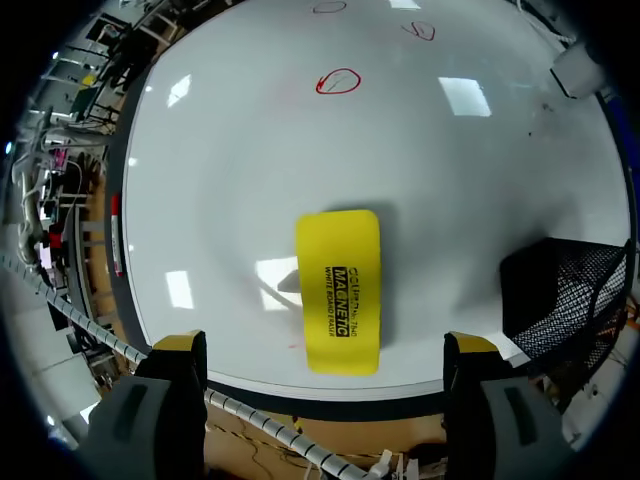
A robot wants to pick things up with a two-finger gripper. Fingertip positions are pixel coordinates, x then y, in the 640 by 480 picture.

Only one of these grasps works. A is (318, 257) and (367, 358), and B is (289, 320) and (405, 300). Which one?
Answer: B

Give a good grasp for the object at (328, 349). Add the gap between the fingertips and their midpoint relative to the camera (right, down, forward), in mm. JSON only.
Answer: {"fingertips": [[295, 294], [396, 293]], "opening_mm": 71, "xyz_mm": [13, 34, 141]}

